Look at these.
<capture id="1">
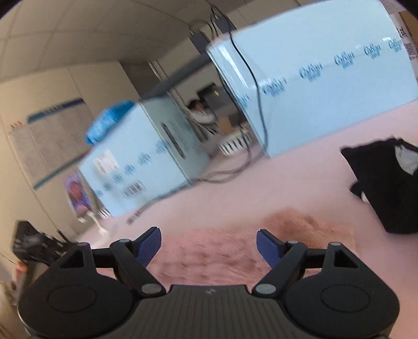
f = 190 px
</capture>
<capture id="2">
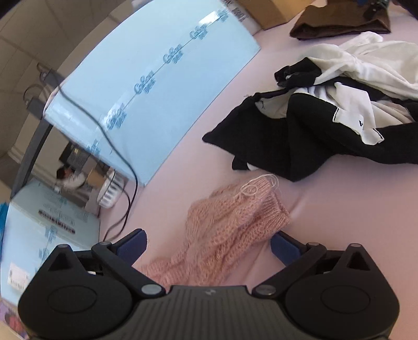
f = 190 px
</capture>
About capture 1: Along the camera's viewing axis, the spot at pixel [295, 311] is 44mm out.
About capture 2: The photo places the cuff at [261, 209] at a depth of 130mm.
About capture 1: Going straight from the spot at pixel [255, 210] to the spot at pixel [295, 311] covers 241mm.
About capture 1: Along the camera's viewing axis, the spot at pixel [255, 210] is 281mm out.
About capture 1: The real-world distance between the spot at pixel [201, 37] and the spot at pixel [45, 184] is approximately 1925mm.
